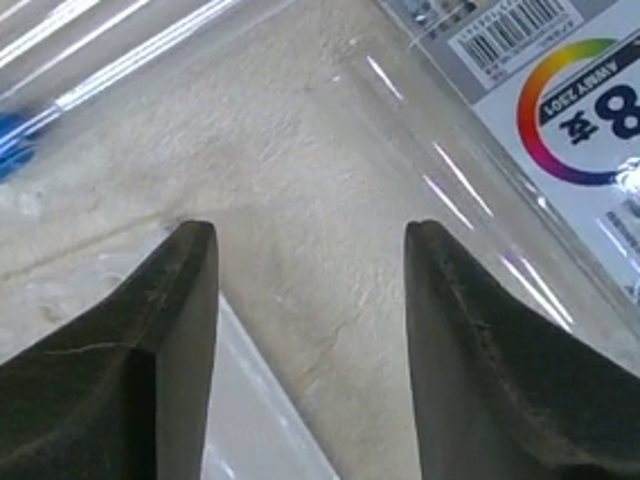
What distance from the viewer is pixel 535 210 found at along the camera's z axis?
18.5 cm

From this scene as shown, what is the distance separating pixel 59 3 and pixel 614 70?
99mm

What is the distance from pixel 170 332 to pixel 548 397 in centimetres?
3.8

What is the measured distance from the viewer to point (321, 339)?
20.8 cm

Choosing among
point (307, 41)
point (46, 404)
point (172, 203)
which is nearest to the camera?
point (46, 404)

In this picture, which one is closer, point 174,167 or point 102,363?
point 102,363

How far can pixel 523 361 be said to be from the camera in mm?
91

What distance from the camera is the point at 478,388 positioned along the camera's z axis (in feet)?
0.278

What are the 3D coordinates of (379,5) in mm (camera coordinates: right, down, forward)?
(11, -41, 169)

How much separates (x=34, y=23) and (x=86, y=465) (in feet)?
0.428

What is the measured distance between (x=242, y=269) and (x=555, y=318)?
0.208 feet

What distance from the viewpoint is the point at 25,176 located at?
7.82 inches

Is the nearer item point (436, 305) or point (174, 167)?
point (436, 305)

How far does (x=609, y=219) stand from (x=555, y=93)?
0.085 ft

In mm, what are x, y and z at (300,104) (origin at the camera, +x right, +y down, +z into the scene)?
(-4, -25, 182)

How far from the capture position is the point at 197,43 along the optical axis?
0.178 m

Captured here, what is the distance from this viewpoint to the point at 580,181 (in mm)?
165

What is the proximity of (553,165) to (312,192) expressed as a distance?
0.159 ft

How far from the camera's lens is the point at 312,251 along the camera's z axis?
0.648 feet

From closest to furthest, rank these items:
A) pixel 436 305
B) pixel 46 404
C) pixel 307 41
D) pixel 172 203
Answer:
1. pixel 46 404
2. pixel 436 305
3. pixel 307 41
4. pixel 172 203

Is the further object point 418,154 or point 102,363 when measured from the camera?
point 418,154

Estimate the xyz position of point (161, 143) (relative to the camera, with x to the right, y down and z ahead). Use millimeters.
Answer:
(-31, -19, 190)

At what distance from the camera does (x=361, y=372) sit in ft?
0.692
